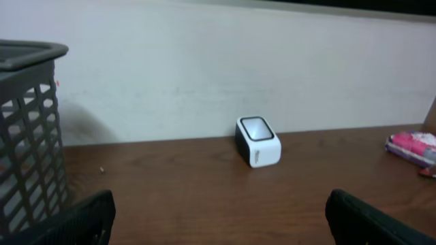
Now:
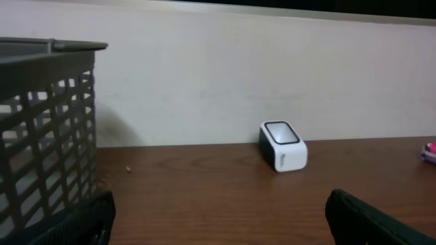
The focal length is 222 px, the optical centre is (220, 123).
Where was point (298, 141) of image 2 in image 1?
[272, 137]
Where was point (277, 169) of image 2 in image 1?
[252, 165]
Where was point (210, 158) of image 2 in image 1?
[187, 155]
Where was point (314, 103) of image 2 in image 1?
[289, 97]
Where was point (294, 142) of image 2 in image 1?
[268, 138]
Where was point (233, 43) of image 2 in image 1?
[208, 38]
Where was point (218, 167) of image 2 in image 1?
[194, 164]
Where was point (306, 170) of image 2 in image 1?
[280, 164]
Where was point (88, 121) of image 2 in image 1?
[54, 129]
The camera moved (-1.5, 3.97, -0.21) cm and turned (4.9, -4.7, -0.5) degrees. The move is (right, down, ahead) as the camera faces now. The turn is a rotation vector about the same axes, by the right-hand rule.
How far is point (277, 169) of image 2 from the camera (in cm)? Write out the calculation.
In image 1: (252, 165)
Lens distortion: small
Without the rotation = (252, 165) rotated by (-4.9, 4.7, 0.5) degrees = (271, 186)
Shift in y = 186 - 169 = 17 px
Pixels from centre = 186 - 123 = 63 px
Depth = (focal length * move down - pixels from centre * move ahead) / shift = (222 * 3.97 - 63 * (-0.21)) / 17 = (881.34 - (-13.23)) / 17 = 894.57 / 17 = 52.6 cm
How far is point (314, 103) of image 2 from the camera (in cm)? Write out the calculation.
In image 1: (289, 97)
Lens distortion: small
Without the rotation = (289, 97) rotated by (-4.9, 4.7, 0.5) degrees = (309, 116)
Shift in y = 116 - 103 = 13 px
Pixels from centre = 116 - 123 = -7 px
Depth = (focal length * move down - pixels from centre * move ahead) / shift = (222 * 3.97 - (-7) * (-0.21)) / 13 = (881.34 - 1.47) / 13 = 879.87 / 13 = 67.7 cm
